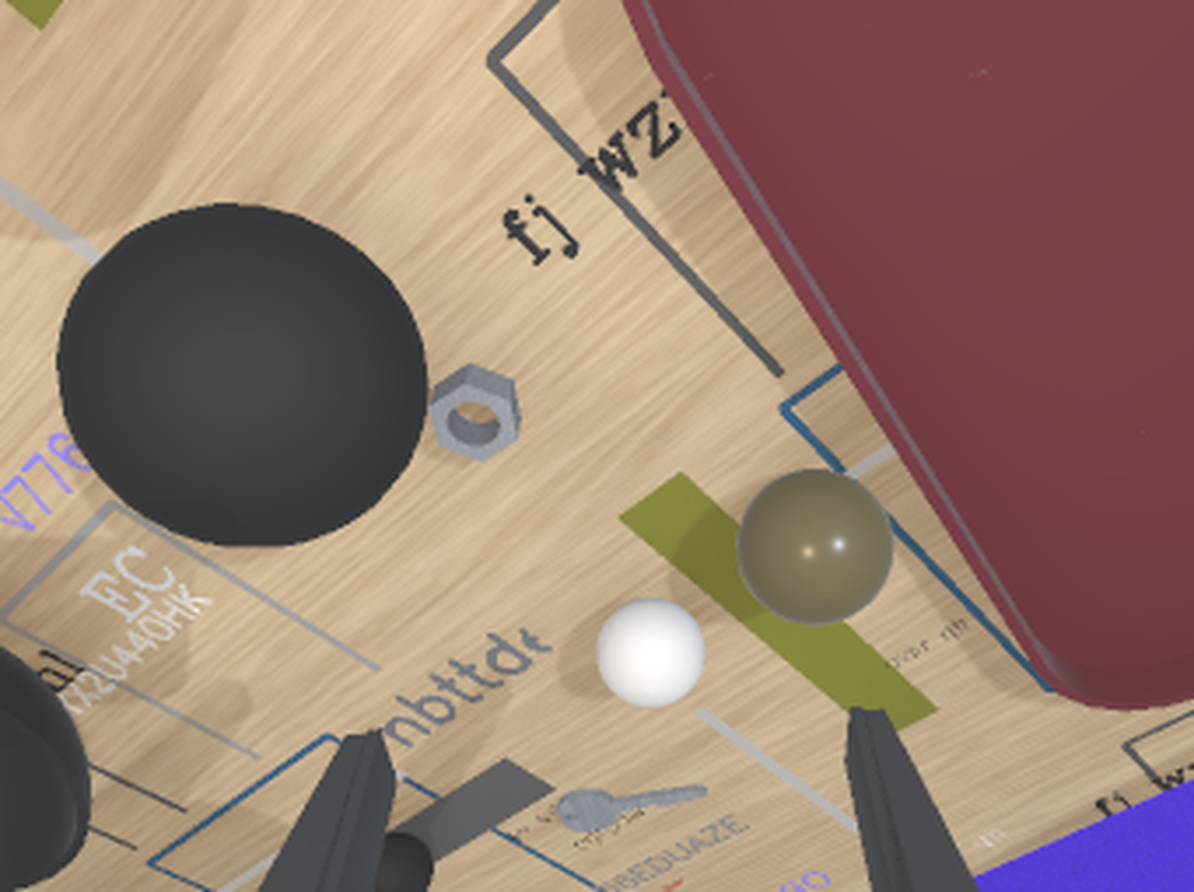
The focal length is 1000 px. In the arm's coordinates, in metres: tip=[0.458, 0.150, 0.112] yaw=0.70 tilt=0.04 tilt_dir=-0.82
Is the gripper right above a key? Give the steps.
Key: at (604, 806)
Spot straight below the gripper: (624, 370)
Gap right in the picture ≈ -0.017 m
Gap up in the picture ≈ -0.170 m
Picture right, in the arm's axes = (cos(yaw), sin(yaw)) = (cos(0.70), sin(0.70)) = (0.765, 0.644)
Picture up, in the arm's axes = (-sin(yaw), cos(yaw)) = (-0.644, 0.765)
Move = gap right × picture right + gap up × picture up = -0.017 × (0.765, 0.644) + (-0.170) × (-0.644, 0.765) = (0.096, -0.141) m
Goal = tip + move = (0.458, 0.150) + (0.096, -0.141) = (0.554, 0.009) m
Distance to move = √(0.096² + (-0.141)²) = 0.171 m
Lined up (within 0.02 m)? 0.171 ≥ 0.02, so no
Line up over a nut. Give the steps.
Nut: at (463, 428)
Spot straight below the gripper: (624, 370)
Gap right in the picture ≈ -0.040 m
Gap up in the picture ≈ -0.012 m
Picture right, in the arm's axes = (cos(yaw), sin(yaw)) = (cos(0.70), sin(0.70)) = (0.765, 0.644)
Picture up, in the arm's axes = (-sin(yaw), cos(yaw)) = (-0.644, 0.765)
Move = gap right × picture right + gap up × picture up = -0.040 × (0.765, 0.644) + (-0.012) × (-0.644, 0.765) = (-0.023, -0.035) m
Goal = tip + move = (0.458, 0.150) + (-0.023, -0.035) = (0.435, 0.115) m
Distance to move = √((-0.023)² + (-0.035)²) = 0.042 m
Lined up to begin with (within 0.02 m)? 0.042 ≥ 0.02, so no
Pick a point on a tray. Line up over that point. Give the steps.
Tray: at (1146, 222)
Spot straight below the gripper: (624, 370)
Gap right in the picture ≈ 0.117 m
Gap up in the picture ≈ 0.033 m
Picture right, in the arm's axes = (cos(yaw), sin(yaw)) = (cos(0.70), sin(0.70)) = (0.765, 0.644)
Picture up, in the arm's axes = (-sin(yaw), cos(yaw)) = (-0.644, 0.765)
Move = gap right × picture right + gap up × picture up = 0.117 × (0.765, 0.644) + 0.033 × (-0.644, 0.765) = (0.068, 0.101) m
Goal = tip + move = (0.458, 0.150) + (0.068, 0.101) = (0.526, 0.251) m
Distance to move = √(0.068² + 0.101²) = 0.122 m
Lined up to begin with (within 0.02 m)? 0.122 ≥ 0.02, so no
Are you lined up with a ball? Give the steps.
Ball: at (814, 547)
Spot straight below the gripper: (624, 370)
Gap right in the picture ≈ 0.042 m
Gap up in the picture ≈ -0.029 m
Picture right, in the arm's axes = (cos(yaw), sin(yaw)) = (cos(0.70), sin(0.70)) = (0.765, 0.644)
Picture up, in the arm's axes = (-sin(yaw), cos(yaw)) = (-0.644, 0.765)
Move = gap right × picture right + gap up × picture up = 0.042 × (0.765, 0.644) + (-0.029) × (-0.644, 0.765) = (0.051, 0.005) m
Goal = tip + move = (0.458, 0.150) + (0.051, 0.005) = (0.509, 0.155) m
Distance to move = √(0.051² + 0.005²) = 0.051 m
Lined up (within 0.02 m)? 0.051 ≥ 0.02, so no
